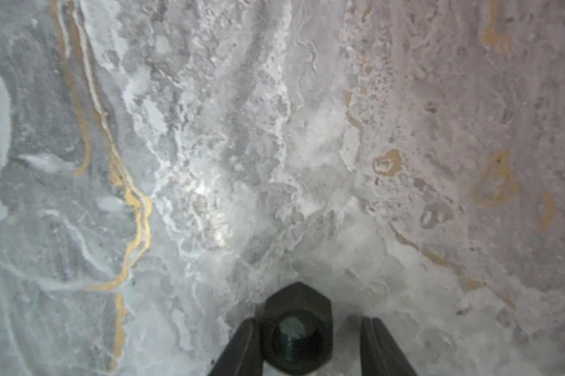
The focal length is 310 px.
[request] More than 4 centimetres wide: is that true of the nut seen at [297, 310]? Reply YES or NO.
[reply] NO
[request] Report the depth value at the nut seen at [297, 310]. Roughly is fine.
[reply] 3 inches
